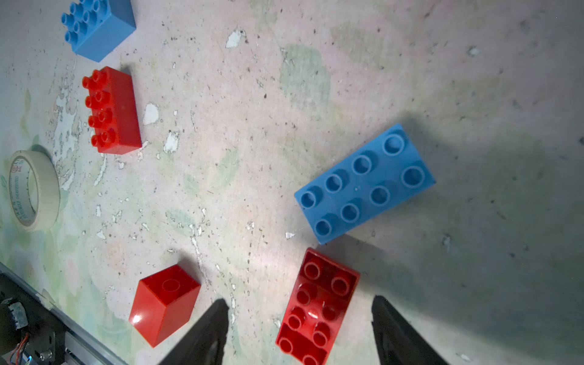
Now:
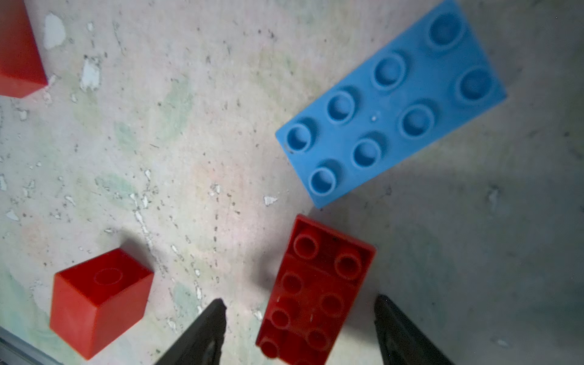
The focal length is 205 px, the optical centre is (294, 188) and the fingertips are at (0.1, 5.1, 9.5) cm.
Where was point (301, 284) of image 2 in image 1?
[308, 297]
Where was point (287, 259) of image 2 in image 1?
[299, 279]
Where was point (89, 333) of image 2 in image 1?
[157, 326]
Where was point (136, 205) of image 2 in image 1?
[193, 232]
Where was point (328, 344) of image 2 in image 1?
[327, 344]
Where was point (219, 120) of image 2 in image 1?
[256, 178]
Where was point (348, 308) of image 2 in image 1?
[341, 316]
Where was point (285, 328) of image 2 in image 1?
[297, 330]
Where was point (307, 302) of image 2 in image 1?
[313, 311]
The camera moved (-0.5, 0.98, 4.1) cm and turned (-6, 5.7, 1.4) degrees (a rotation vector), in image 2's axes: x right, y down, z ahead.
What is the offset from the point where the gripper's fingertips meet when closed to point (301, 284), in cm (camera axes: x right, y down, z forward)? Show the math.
Match in image 1: (308, 297)
Lens distortion: small, but non-square pixels can throw off triangulation
Depth ≈ 8.0 cm
Right of the camera ≈ 0.2 cm
Down from the camera ≈ 3.5 cm
From the fingertips = (right, down, depth) - fingertips = (0.2, 3.5, 8.0) - (0.1, 5.1, 9.5) = (0.1, -1.6, -1.5) cm
Between the fingers? no
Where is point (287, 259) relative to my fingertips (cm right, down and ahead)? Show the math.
Match in image 1: (299, 279)
Lens distortion: small
Without the rotation = (299, 279) rotated by (6, -5.7, -1.4) degrees = (281, 255)
Shift in x = 281 - 287 = -6 px, too small to triangulate
Depth ≈ 8.2 cm
Right of the camera ≈ -0.3 cm
Down from the camera ≈ 2.7 cm
From the fingertips = (right, down, depth) - fingertips = (-0.3, 2.7, 8.2) - (0.1, 5.1, 9.5) = (-0.4, -2.4, -1.3) cm
Between the fingers? no
